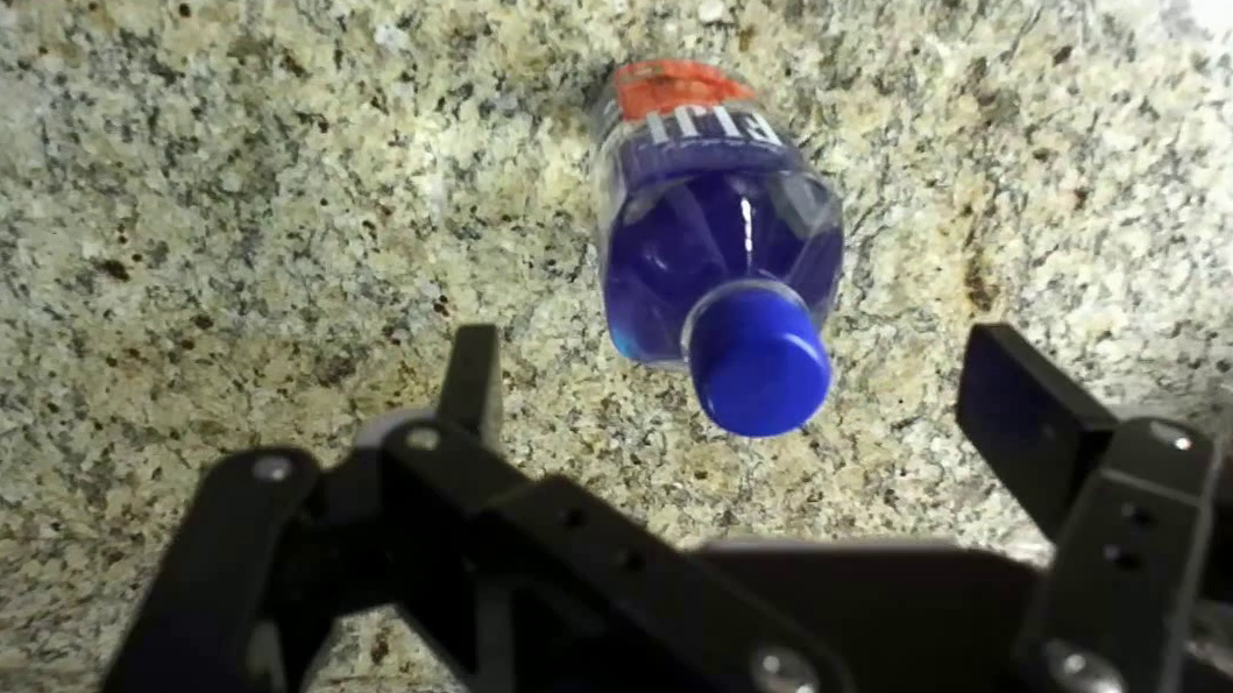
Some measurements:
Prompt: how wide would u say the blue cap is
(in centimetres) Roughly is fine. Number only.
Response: 3

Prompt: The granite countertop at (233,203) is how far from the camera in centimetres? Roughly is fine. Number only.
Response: 36

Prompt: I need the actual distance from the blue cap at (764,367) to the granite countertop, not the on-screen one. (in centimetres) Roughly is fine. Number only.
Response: 26

